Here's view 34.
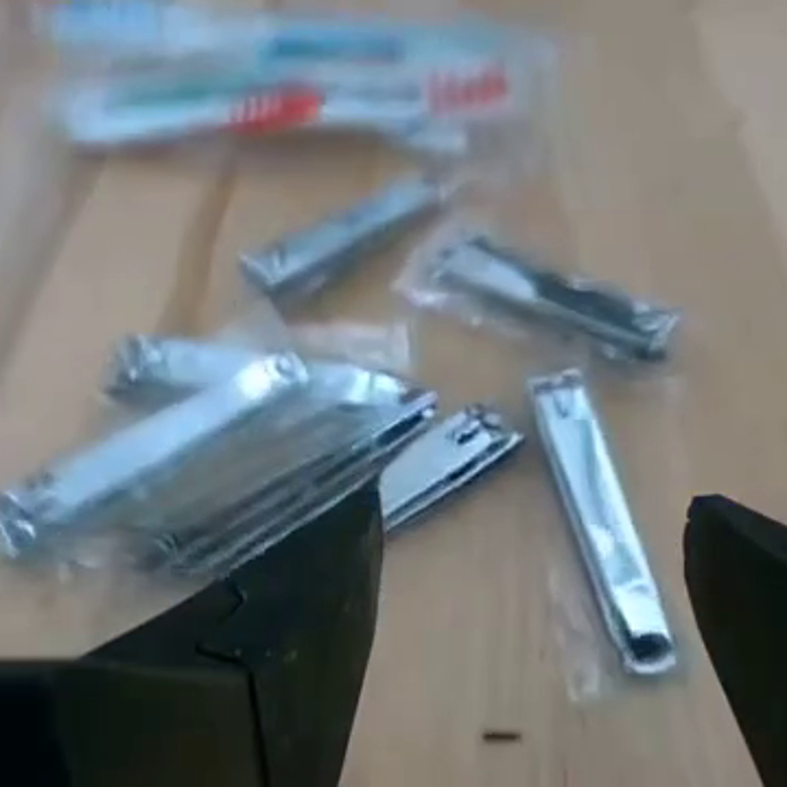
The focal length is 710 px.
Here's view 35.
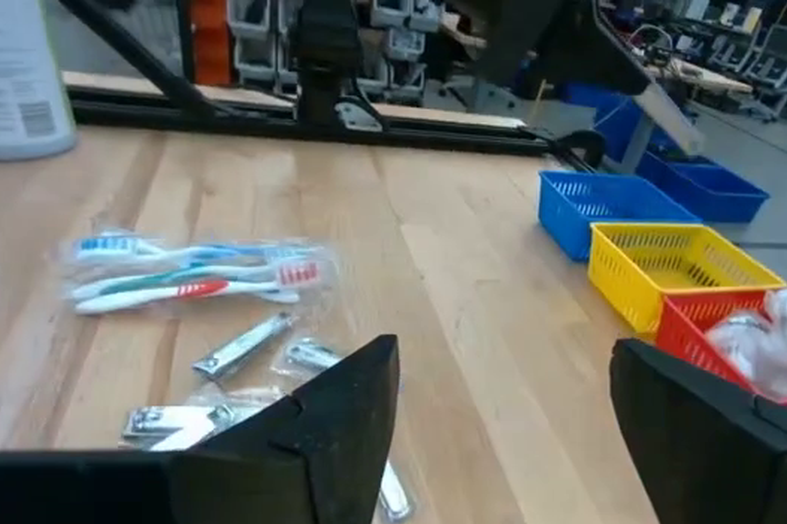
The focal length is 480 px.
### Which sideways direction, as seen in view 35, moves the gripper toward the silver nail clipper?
Left.

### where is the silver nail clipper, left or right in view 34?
Right.

